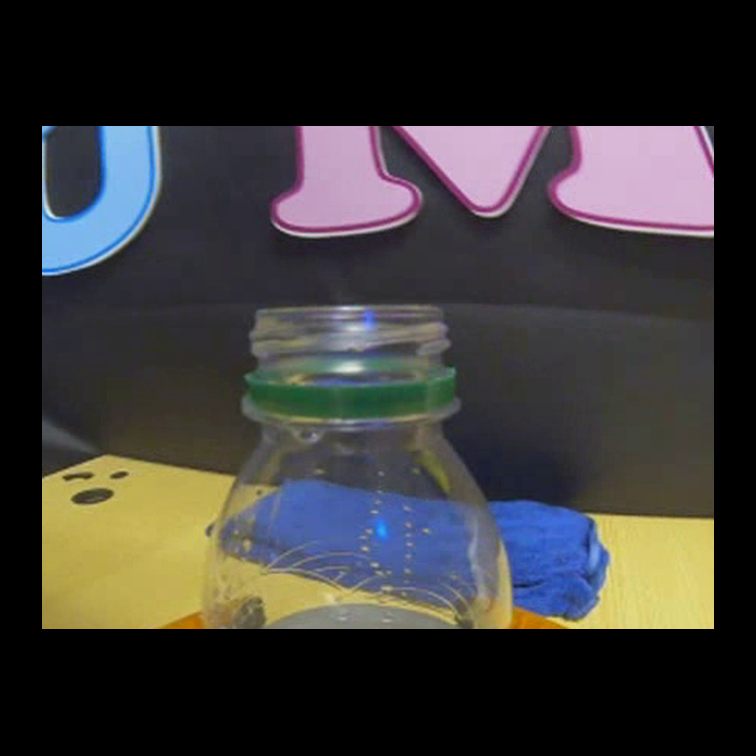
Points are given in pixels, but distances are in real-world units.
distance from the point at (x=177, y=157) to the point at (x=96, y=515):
0.464 m
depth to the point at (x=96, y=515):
0.492 m
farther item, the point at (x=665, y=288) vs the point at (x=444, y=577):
the point at (x=665, y=288)
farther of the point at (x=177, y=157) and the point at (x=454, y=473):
the point at (x=177, y=157)
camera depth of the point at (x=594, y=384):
0.401 m
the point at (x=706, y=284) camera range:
0.339 m
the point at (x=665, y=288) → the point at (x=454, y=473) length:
0.358 m
